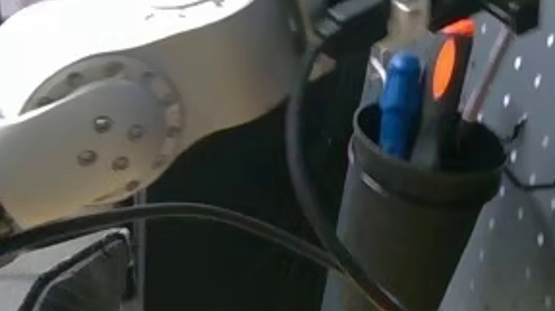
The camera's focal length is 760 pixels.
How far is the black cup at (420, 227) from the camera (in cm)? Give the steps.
Real size ≈ 6.8 cm
Edge pixels: (341, 213), (469, 236)
Apparent size = √((469 - 341)² + (236 - 213)²) = 130 px
Distance from the camera = focal length · real size / apparent size = 760 · 6.8 / 130 = 39.8 cm
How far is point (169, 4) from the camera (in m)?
0.240
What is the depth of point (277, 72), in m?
0.253
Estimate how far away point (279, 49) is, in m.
0.250
